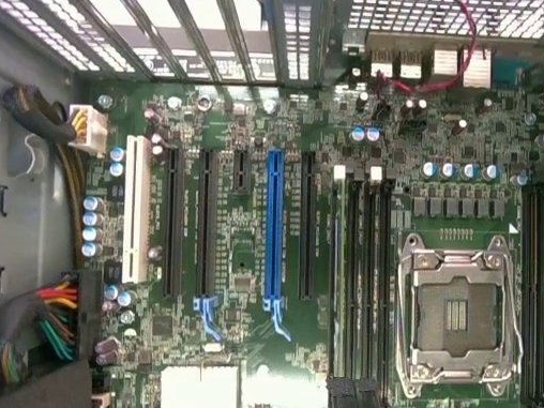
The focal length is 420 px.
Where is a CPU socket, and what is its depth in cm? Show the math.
Position in the image: (457, 333)
Edge pixels: (459, 250), (459, 382)
Size in pixels = 382 - 250 = 132 px
Physical size ≈ 8.4 cm
Depth = focal length · physical size / size in pixels = 420 · 8.4 / 132 = 26.7 cm
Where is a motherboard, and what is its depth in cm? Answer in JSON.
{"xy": [288, 240], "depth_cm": 26.5}
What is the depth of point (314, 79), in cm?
25.9
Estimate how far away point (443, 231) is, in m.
0.272
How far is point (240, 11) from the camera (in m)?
0.184
